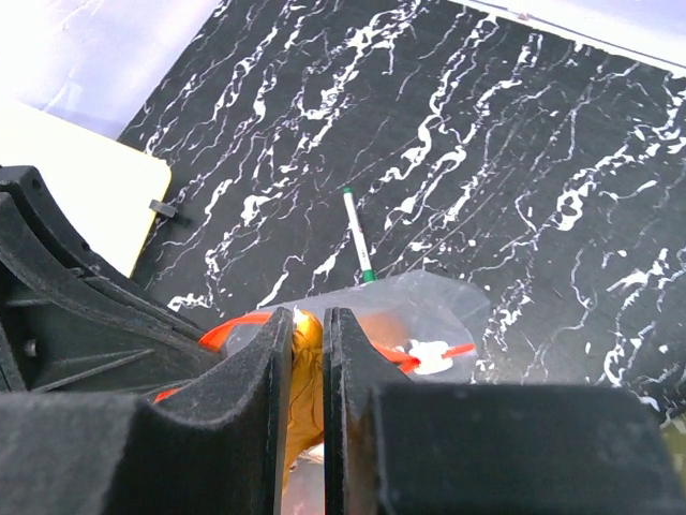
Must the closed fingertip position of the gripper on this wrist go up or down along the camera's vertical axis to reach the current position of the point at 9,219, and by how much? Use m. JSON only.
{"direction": "up", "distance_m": 0.032}

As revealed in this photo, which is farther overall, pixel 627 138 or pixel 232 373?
pixel 627 138

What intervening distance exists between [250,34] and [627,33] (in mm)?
453

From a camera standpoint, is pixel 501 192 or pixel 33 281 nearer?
pixel 33 281

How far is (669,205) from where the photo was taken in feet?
1.405

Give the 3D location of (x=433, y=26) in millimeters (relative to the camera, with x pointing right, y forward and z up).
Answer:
(108, 557, 276)

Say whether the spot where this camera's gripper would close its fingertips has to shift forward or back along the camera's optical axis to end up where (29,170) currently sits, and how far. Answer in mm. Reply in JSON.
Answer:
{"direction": "forward", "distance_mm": 29}

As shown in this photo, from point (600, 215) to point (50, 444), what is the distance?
1.612ft

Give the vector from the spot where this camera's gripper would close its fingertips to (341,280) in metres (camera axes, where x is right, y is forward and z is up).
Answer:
(0.009, 0.344, -0.006)

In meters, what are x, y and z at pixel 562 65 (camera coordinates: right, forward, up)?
(0.234, 0.497, 0.204)

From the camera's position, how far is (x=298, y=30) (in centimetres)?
61.2

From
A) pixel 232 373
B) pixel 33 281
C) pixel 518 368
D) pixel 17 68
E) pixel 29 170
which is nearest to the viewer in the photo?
pixel 232 373

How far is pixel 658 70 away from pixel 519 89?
13.2cm

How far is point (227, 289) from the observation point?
527 millimetres

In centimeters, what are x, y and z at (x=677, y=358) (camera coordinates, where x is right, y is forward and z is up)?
(28.2, 39.0, -8.5)

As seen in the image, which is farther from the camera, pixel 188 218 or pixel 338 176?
pixel 188 218

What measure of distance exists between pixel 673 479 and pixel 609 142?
1.667 feet

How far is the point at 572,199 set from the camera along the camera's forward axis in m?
0.453

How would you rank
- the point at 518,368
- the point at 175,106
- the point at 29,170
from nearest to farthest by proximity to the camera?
1. the point at 29,170
2. the point at 518,368
3. the point at 175,106

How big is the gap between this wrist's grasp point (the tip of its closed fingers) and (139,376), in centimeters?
10.0

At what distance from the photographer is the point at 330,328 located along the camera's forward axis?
119mm

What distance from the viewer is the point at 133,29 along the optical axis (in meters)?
0.622

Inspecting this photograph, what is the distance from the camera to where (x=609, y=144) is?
1.507 feet

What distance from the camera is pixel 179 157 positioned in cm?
60.5

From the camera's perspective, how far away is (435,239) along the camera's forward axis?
1.569 ft

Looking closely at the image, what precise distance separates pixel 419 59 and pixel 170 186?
1.132 ft

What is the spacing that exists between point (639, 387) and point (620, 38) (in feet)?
1.153
